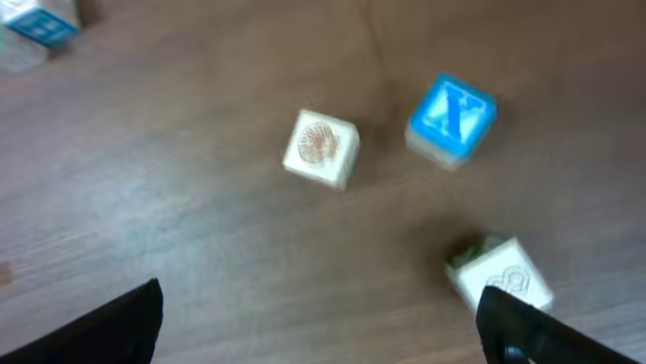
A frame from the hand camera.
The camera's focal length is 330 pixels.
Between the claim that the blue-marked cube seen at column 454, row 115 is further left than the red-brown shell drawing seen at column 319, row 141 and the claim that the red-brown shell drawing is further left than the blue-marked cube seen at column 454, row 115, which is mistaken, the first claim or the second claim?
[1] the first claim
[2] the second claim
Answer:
1
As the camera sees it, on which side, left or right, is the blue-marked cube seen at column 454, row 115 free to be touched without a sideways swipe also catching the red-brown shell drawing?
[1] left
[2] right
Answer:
2
